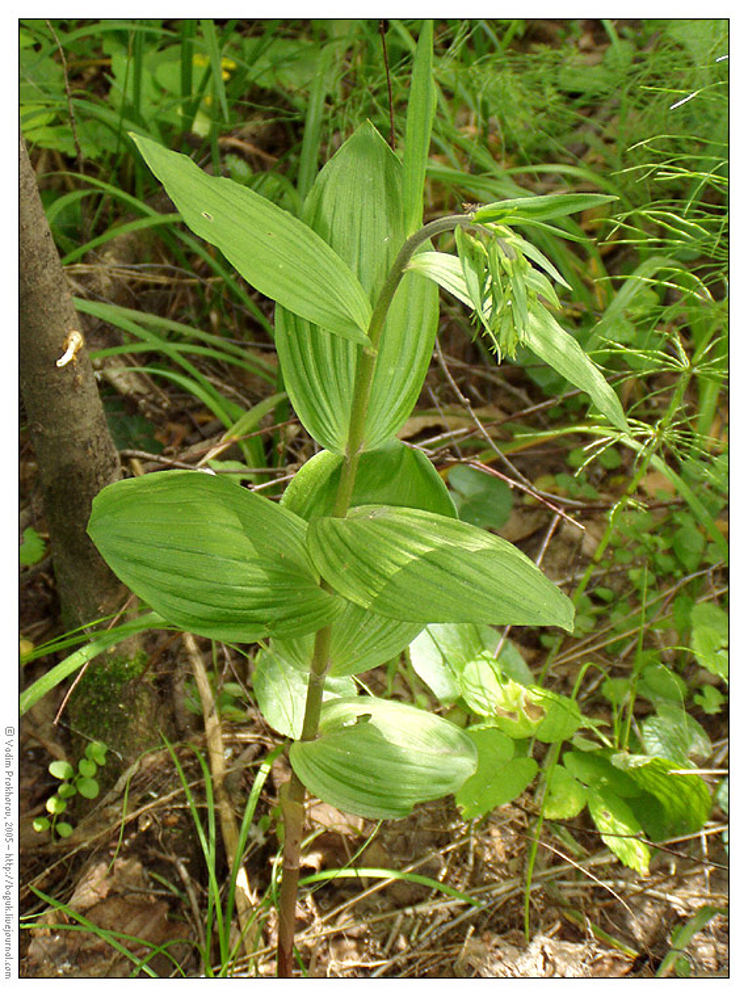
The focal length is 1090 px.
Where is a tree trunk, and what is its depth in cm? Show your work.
Position in the image: (71, 474)
Opposite edges: (24, 143), (124, 757)
Size in the image = sqrt((124 - 24)^2 + (757 - 143)^2) = 622 px
Real size: about 28.3 cm
Depth = focal length * real size / size in the image = 1090 * 28.3 / 622 = 49.6 cm
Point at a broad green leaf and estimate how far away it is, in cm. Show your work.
Position in the image: (370, 256)
Opposite edges: (341, 453), (368, 122)
Size in the image = sqrt((368 - 341)^2 + (453 - 122)^2) = 332 px
Real size: about 12.0 cm
Depth = focal length * real size / size in the image = 1090 * 12.0 / 332 = 39.4 cm
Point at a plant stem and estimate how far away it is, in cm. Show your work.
Position in the image: (324, 634)
Opposite edges: (277, 970), (419, 230)
Size in the image = sqrt((419 - 277)^2 + (970 - 230)^2) = 754 px
Real size: about 28.8 cm
Depth = focal length * real size / size in the image = 1090 * 28.8 / 754 = 41.6 cm
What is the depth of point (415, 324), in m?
0.398
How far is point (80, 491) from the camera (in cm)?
50.1
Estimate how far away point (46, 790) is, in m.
0.531
